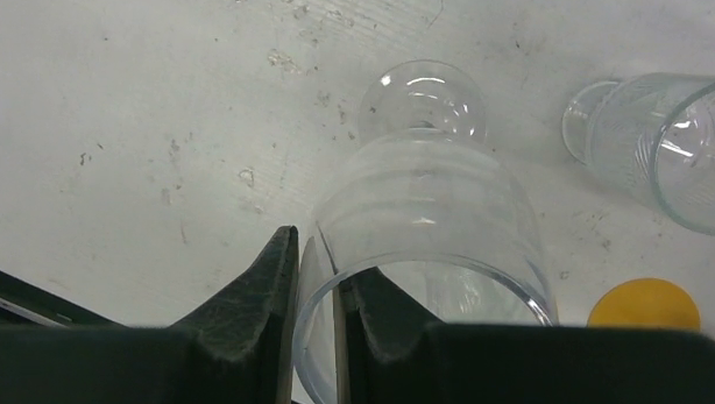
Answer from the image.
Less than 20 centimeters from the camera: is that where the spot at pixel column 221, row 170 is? no
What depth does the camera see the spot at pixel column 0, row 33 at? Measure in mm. approx. 309 millimeters
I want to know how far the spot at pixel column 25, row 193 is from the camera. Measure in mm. approx. 342 millimeters
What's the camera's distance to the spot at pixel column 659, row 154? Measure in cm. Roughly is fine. approx. 22 centimeters
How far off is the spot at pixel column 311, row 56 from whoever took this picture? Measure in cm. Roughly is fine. approx. 31 centimeters
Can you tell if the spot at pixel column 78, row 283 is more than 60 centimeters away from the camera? no
